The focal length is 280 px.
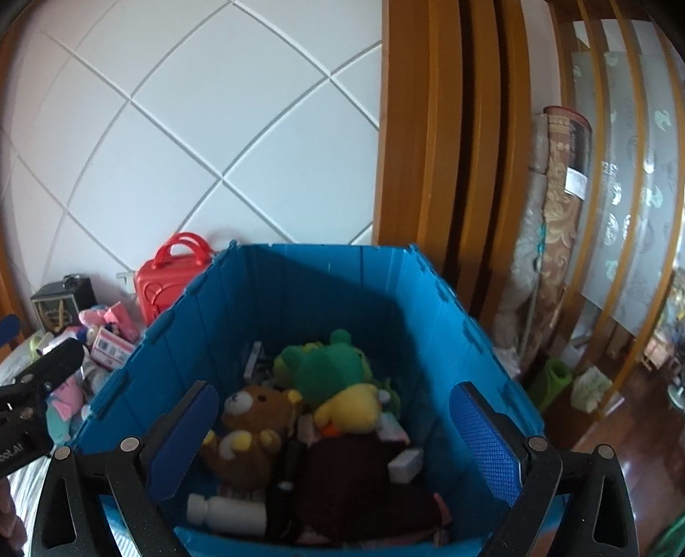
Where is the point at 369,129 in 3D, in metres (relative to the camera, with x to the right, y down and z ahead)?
(0.080, -0.434, 0.739)

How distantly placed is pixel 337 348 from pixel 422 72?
2.363 feet

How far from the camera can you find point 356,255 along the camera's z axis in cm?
61.1

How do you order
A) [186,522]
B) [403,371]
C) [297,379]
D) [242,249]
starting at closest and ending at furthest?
[186,522]
[297,379]
[403,371]
[242,249]

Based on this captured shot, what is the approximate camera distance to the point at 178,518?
20.6 centimetres

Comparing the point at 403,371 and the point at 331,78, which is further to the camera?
the point at 331,78

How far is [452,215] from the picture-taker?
0.733 metres

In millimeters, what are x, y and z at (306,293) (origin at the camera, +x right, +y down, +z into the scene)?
(-80, 34, 631)

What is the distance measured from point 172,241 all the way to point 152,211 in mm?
172

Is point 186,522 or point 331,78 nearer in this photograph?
point 186,522

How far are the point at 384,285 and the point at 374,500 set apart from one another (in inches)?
17.86

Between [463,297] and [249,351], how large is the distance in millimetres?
672

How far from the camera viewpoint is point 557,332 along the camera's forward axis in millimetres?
1013

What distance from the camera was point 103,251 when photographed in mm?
680

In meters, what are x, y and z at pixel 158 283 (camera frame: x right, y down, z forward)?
(-0.473, 0.005, 0.618)

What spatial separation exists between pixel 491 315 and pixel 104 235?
137.1 centimetres

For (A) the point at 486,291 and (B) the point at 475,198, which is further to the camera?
(A) the point at 486,291

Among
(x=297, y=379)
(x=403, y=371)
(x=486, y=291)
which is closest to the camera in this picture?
(x=297, y=379)

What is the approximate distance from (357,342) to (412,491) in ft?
1.384

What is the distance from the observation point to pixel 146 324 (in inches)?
25.62

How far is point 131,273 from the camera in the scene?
28.79 inches

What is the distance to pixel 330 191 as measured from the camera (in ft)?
2.600

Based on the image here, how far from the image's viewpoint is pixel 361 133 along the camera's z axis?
2.429ft
